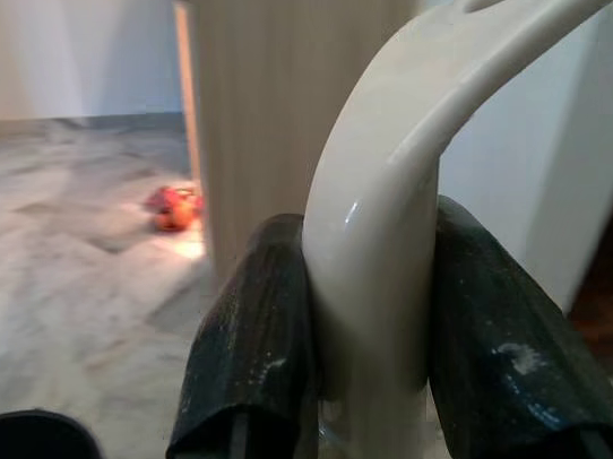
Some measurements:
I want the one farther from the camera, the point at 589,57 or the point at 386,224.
That's the point at 589,57.
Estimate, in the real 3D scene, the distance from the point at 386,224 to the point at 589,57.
Roughly 65.9cm.
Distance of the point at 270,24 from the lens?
It's 86.1cm away.
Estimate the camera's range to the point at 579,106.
It's 60.6cm away.
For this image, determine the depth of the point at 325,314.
I'd estimate 6.9cm.
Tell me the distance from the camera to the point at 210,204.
The camera is 99.4cm from the point at 210,204.
